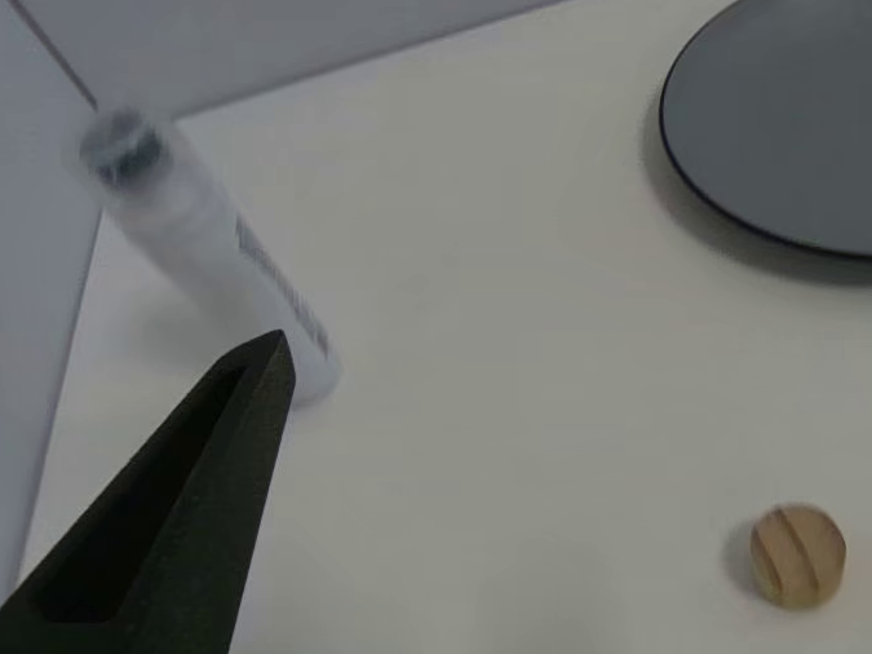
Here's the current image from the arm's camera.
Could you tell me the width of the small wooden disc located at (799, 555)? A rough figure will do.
Just about 3cm.
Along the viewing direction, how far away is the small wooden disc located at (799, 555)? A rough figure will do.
The depth is 28cm.
